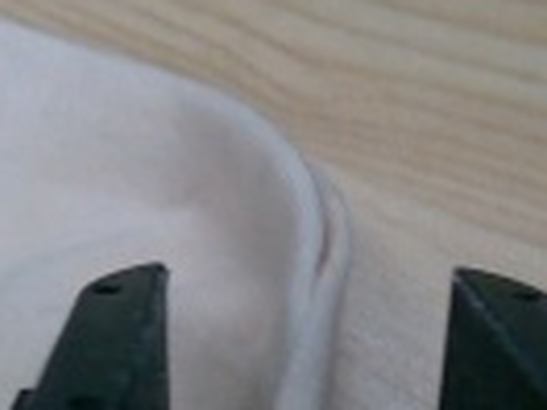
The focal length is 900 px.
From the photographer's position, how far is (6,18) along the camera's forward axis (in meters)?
0.173

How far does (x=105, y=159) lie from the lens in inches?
5.26

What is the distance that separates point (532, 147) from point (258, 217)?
5.2 cm

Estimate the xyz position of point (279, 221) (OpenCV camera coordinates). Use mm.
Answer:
(1, 2, 120)

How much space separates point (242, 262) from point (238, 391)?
20mm

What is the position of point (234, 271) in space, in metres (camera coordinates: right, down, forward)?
(-0.005, 0.009, 0.120)

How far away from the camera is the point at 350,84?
15.9 cm

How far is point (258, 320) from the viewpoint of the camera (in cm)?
11.4

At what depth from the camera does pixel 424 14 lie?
16.9 centimetres

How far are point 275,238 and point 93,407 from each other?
0.173ft

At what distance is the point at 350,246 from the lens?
131 millimetres

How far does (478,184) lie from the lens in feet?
0.473

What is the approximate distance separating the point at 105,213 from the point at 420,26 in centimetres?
7.1

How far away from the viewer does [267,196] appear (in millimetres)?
122

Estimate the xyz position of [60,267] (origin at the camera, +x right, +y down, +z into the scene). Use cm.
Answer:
(-2.9, 0.9, 12.1)

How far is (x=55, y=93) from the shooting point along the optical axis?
0.143 metres

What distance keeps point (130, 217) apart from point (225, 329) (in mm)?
25
